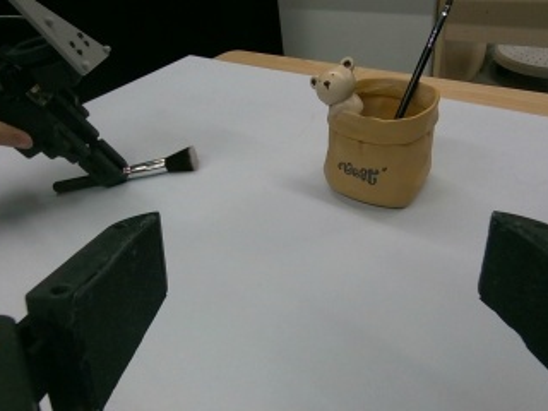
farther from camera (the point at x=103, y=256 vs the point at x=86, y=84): The point at x=86, y=84.
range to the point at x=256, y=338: 21.9 centimeters.
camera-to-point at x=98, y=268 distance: 6.9 centimeters.
